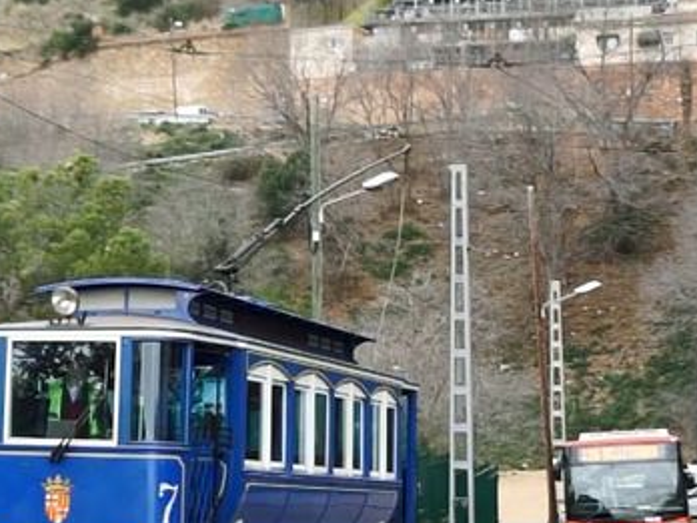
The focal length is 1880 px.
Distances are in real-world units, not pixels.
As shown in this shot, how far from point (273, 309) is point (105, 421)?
316 centimetres

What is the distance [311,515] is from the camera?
66.8 feet

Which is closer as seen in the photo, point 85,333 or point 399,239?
point 85,333

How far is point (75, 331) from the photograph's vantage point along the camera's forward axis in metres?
17.4

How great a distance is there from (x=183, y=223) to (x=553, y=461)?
2923 cm

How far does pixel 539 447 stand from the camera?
71804 millimetres

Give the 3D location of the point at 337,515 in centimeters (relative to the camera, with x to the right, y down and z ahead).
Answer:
(-13, 289, 2138)

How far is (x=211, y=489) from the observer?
17.8 meters

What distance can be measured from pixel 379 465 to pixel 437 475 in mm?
18646

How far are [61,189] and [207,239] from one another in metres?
19.6

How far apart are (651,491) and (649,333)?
3916 centimetres

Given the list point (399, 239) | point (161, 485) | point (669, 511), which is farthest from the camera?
point (399, 239)

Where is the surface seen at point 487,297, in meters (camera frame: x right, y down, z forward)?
(5.86, 1.52, 79.39)

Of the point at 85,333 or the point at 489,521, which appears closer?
the point at 85,333

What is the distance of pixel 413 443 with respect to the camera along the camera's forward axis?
81.4ft

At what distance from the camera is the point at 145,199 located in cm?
7054

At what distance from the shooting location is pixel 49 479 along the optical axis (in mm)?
17213

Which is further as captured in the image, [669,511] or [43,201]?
[43,201]

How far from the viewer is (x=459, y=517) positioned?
135 feet

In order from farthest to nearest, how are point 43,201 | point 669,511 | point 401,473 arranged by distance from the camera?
point 43,201
point 669,511
point 401,473

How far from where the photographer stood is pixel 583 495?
39463 millimetres

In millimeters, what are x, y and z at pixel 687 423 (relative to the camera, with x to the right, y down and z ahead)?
(12944, 6188, 72049)

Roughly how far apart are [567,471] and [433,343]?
1006 inches
